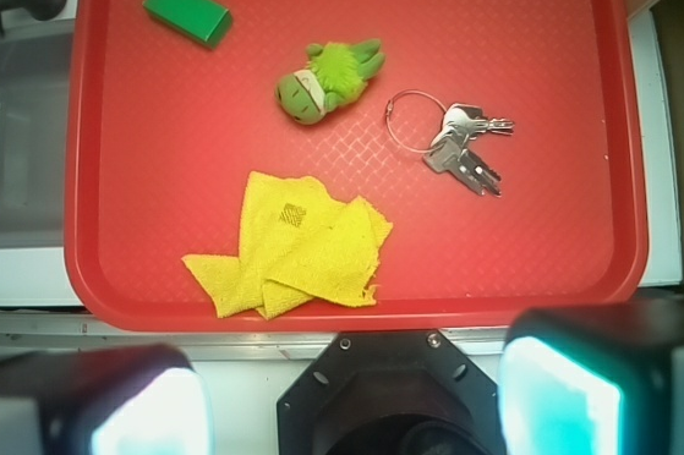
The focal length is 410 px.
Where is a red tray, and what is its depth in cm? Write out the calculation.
Location: (355, 312)
Opposite edges: (70, 129), (639, 129)
Span in the image = 639 − 70 = 569 px
Actual span ≈ 39.8 cm
Depth = focal length × actual span ÷ span in the image = 410 × 39.8 ÷ 569 = 28.7 cm
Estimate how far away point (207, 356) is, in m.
0.28
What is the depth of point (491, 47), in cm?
28.9
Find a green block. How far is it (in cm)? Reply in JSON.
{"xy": [185, 11], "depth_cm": 27.8}
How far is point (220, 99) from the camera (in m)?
0.28
